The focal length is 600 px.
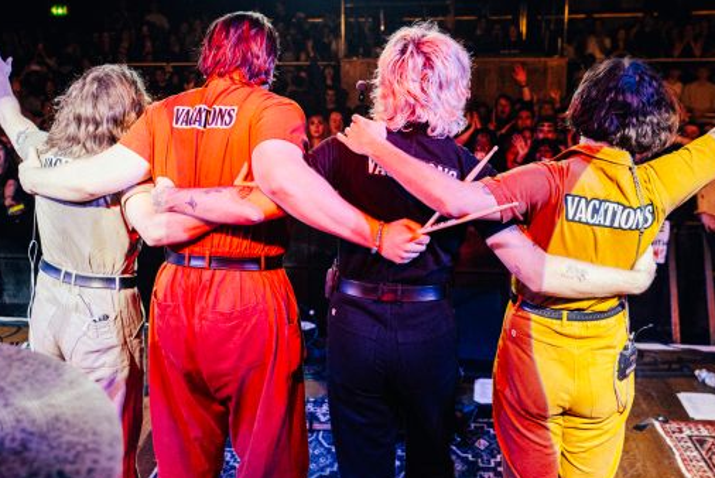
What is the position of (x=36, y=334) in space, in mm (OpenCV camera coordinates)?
(-1208, 355, 2293)

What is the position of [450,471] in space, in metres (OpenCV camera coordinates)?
(0.31, 0.77, 2.03)

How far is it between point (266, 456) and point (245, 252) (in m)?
0.63

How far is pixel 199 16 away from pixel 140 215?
1271 centimetres

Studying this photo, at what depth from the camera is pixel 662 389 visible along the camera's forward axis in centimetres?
419

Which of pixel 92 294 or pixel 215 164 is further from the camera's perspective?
pixel 92 294

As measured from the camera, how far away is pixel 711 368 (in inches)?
179

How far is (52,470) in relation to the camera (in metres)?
0.85

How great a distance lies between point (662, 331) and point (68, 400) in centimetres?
512

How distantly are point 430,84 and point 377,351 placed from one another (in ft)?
2.66

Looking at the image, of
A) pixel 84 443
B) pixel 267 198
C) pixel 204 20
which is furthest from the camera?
pixel 204 20

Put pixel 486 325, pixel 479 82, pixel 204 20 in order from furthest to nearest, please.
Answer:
pixel 204 20
pixel 479 82
pixel 486 325

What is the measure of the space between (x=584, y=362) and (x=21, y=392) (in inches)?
58.4

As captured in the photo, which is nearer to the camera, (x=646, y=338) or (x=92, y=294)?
(x=92, y=294)

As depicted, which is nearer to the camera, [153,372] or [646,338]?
[153,372]

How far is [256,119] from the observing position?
5.82 feet

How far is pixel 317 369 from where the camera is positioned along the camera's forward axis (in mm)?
4498

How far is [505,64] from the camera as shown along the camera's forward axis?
1063cm

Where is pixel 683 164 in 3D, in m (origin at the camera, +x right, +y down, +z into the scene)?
(1.01, -0.23, 1.84)

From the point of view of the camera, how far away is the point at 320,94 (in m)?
10.3

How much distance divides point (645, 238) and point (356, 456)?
1125 mm

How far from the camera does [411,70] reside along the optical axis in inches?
68.7

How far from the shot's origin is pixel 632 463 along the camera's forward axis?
3299 mm
